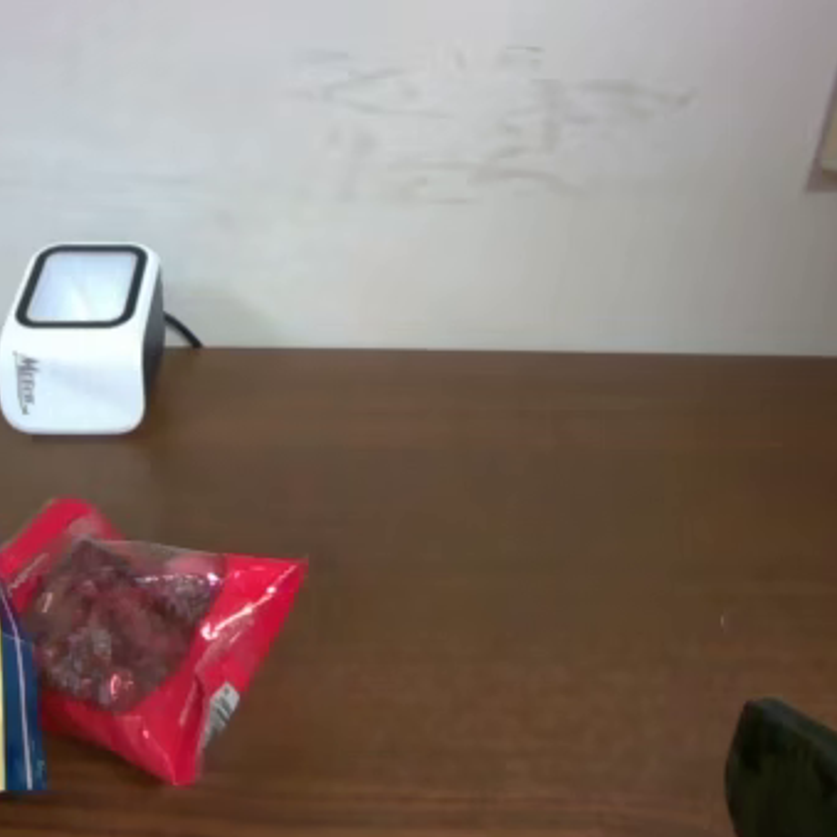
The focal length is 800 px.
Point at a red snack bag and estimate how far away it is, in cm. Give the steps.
Pixel: (146, 616)
Edge pixels: (76, 736), (158, 546)
Span in the image = √((158 - 76)² + (736 - 546)²) = 207 px
Real span ≈ 7.6 cm
Distance from the camera = focal length × real span / span in the image = 800 × 7.6 / 207 = 29.4 cm
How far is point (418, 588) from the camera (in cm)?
37.7
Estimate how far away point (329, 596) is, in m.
0.373
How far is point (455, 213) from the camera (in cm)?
57.3
